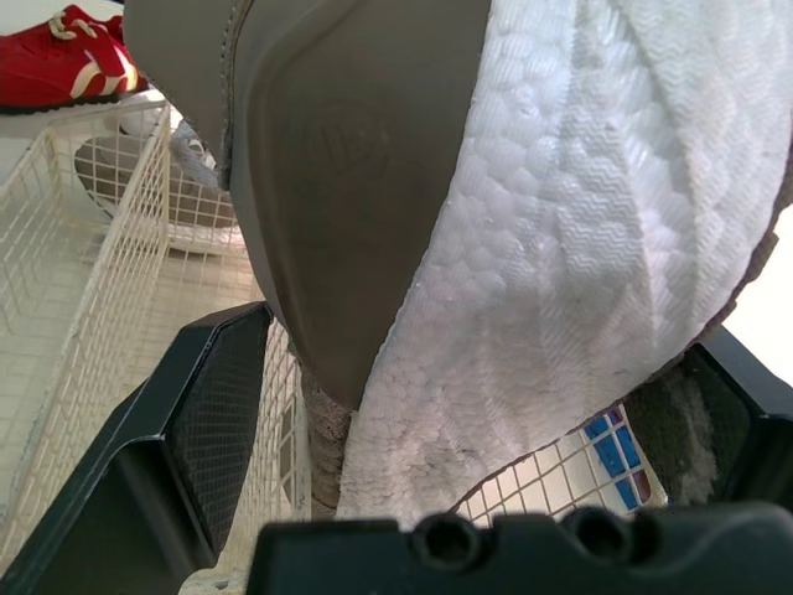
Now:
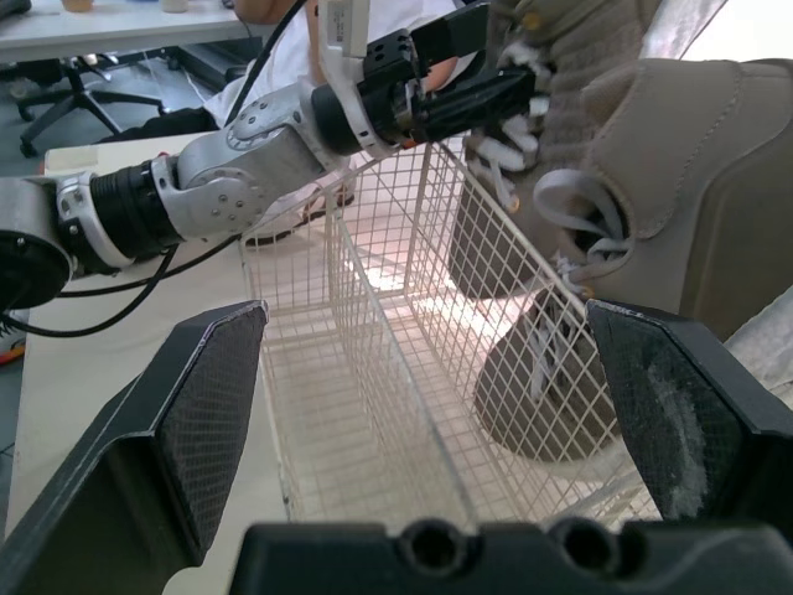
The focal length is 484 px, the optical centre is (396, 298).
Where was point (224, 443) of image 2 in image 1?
on the gripper
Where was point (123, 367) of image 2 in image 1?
out of view
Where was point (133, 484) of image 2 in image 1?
on the gripper
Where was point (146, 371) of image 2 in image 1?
on the gripper
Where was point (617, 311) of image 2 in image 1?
on the gripper
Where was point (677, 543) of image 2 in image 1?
on the gripper
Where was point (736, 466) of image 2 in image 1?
on the gripper
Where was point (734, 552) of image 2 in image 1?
on the gripper
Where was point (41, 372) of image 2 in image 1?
out of view
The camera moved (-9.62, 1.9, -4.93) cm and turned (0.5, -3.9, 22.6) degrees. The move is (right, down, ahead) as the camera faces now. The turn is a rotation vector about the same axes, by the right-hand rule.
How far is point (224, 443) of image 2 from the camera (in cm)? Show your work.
In image 1: it moves with the camera, so can't triangulate
Depth by eye ≈ 7.9 cm
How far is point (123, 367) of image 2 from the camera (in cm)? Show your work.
In image 1: out of view, so can't triangulate
Depth by eye ≈ 38.4 cm
